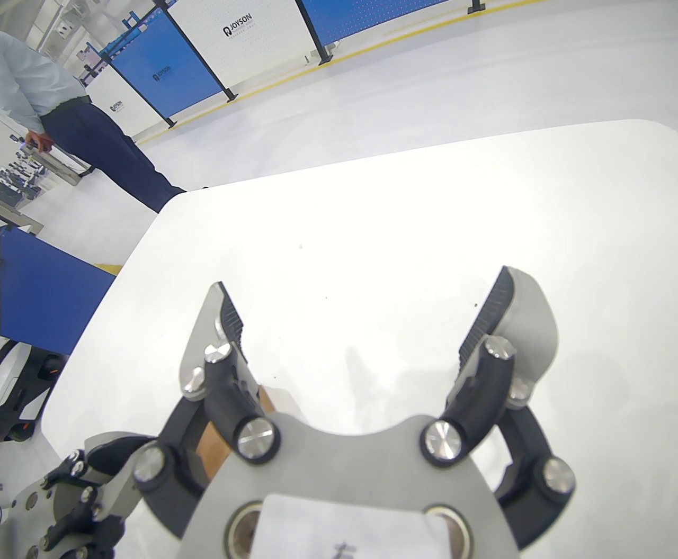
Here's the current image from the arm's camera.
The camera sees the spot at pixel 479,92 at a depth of 144cm.
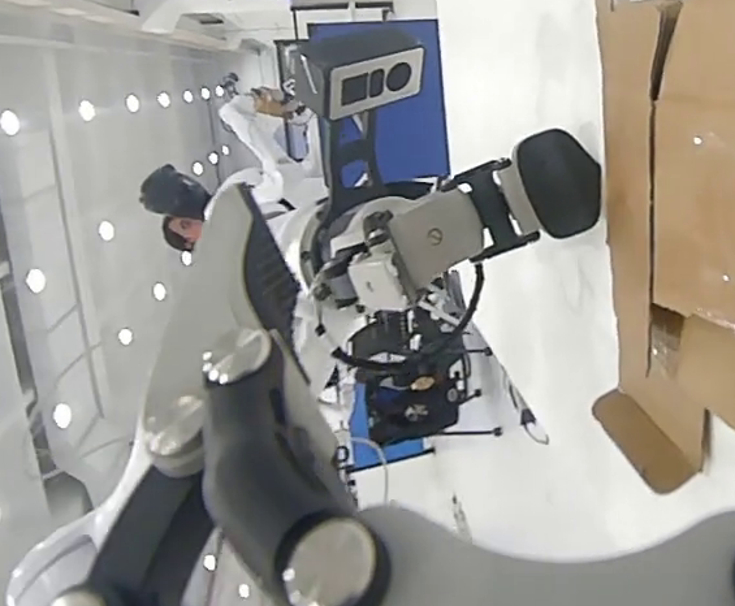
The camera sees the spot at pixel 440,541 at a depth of 7cm.
